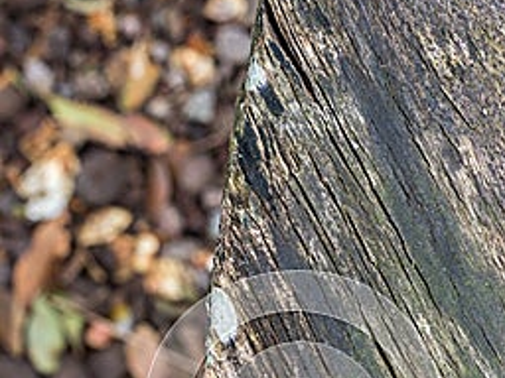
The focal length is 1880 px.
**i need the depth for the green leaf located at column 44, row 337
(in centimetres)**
about 61.8 centimetres

